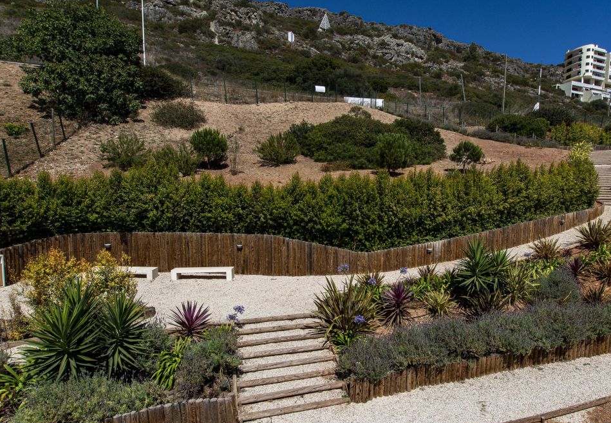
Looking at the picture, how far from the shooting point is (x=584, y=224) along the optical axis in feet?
47.6

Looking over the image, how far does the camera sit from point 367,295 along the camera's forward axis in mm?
7953

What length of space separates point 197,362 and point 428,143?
22.3 meters

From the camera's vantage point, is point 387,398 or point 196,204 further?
point 196,204

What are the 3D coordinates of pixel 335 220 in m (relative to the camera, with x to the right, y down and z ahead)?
(0.84, 0.25, 11.48)

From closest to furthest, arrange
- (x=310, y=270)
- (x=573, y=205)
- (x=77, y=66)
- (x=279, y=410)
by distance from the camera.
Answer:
(x=279, y=410), (x=310, y=270), (x=573, y=205), (x=77, y=66)

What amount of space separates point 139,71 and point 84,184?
1928cm

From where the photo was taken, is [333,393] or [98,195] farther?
[98,195]

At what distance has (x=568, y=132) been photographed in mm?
30347

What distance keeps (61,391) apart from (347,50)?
70321mm

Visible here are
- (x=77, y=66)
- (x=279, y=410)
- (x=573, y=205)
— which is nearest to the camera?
(x=279, y=410)

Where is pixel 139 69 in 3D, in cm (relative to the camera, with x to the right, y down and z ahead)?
(-1057, -905, 2903)

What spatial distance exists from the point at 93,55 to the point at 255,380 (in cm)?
2660

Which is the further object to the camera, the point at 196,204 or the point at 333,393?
the point at 196,204

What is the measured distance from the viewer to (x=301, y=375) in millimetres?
6558

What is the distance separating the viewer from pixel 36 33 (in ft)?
89.3

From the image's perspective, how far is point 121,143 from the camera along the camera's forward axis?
2146cm

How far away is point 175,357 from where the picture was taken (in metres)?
6.48

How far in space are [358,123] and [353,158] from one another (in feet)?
17.1

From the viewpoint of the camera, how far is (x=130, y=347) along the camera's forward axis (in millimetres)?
6177

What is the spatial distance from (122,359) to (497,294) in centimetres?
687

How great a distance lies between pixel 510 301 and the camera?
27.9 ft

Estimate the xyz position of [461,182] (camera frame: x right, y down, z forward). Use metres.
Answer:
(4.76, -0.88, 12.69)
